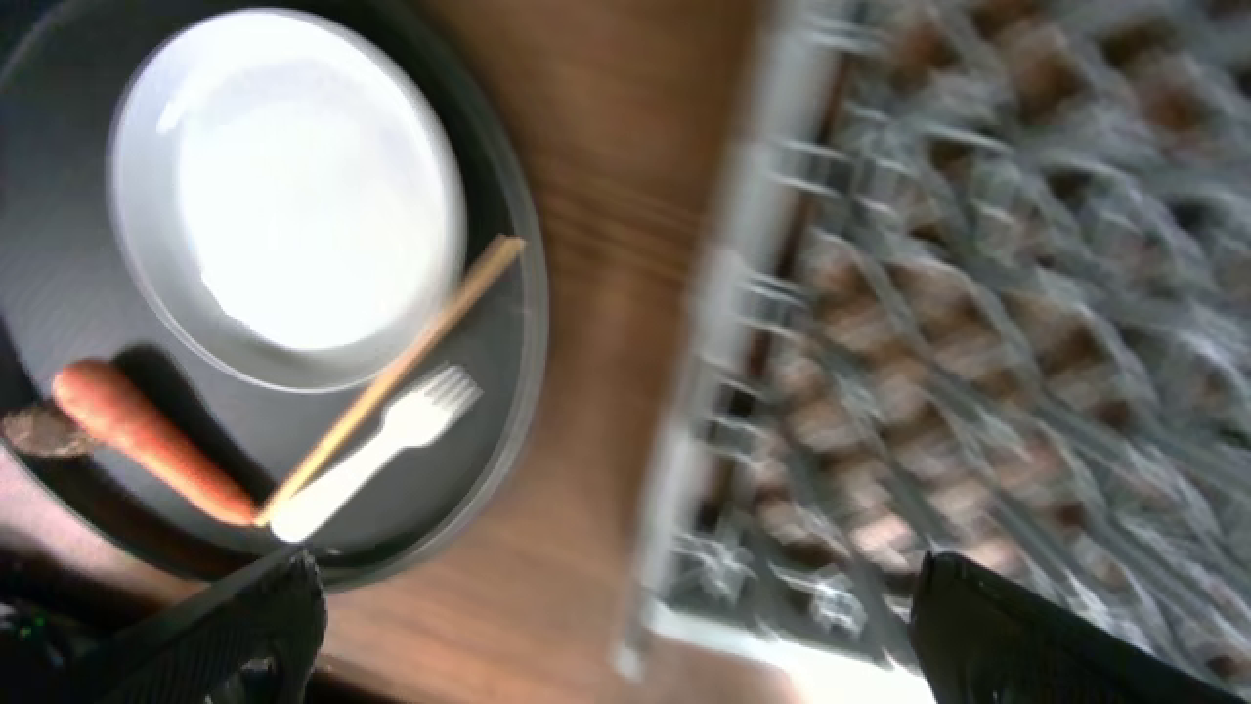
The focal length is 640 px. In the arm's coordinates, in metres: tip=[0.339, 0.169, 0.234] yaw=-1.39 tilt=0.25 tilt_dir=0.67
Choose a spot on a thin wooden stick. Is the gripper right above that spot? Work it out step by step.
Thin wooden stick: at (501, 253)
Spot straight below the gripper: (677, 322)
Gap right in the picture ~ -0.091 m
Gap up in the picture ~ 0.035 m
Picture right, in the arm's axes = (cos(yaw), sin(yaw)) = (cos(-1.39), sin(-1.39)) = (0.180, -0.984)
Picture up, in the arm's axes = (-sin(yaw), cos(yaw)) = (0.984, 0.180)
Move = gap right * picture right + gap up * picture up = -0.091 * (0.180, -0.984) + 0.035 * (0.984, 0.180) = (0.018, 0.096) m
Goal = tip + move = (0.339, 0.169) + (0.018, 0.096) = (0.357, 0.265) m
Length of the move = sqrt(0.018**2 + 0.096**2) = 0.098 m
Lined up (within 0.02 m)? 0.098 >= 0.02, so no
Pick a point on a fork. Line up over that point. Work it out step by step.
Fork: at (423, 411)
Spot straight below the gripper: (677, 322)
Gap right in the picture ~ -0.140 m
Gap up in the picture ~ -0.054 m
Picture right, in the arm's axes = (cos(yaw), sin(yaw)) = (cos(-1.39), sin(-1.39)) = (0.180, -0.984)
Picture up, in the arm's axes = (-sin(yaw), cos(yaw)) = (0.984, 0.180)
Move = gap right * picture right + gap up * picture up = -0.140 * (0.180, -0.984) + (-0.054) * (0.984, 0.180) = (-0.078, 0.128) m
Goal = tip + move = (0.339, 0.169) + (-0.078, 0.128) = (0.261, 0.297) m
Length of the move = sqrt((-0.078)**2 + 0.128**2) = 0.150 m
Lined up to begin with (within 0.02 m)? 0.150 >= 0.02, so no
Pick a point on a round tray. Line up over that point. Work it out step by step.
Round tray: at (75, 311)
Spot straight below the gripper: (677, 322)
Gap right in the picture ~ -0.354 m
Gap up in the picture ~ -0.003 m
Picture right, in the arm's axes = (cos(yaw), sin(yaw)) = (cos(-1.39), sin(-1.39)) = (0.180, -0.984)
Picture up, in the arm's axes = (-sin(yaw), cos(yaw)) = (0.984, 0.180)
Move = gap right * picture right + gap up * picture up = -0.354 * (0.180, -0.984) + (-0.003) * (0.984, 0.180) = (-0.067, 0.348) m
Goal = tip + move = (0.339, 0.169) + (-0.067, 0.348) = (0.272, 0.517) m
Length of the move = sqrt((-0.067)**2 + 0.348**2) = 0.354 m
Lined up to begin with (within 0.02 m)? 0.354 >= 0.02, so no
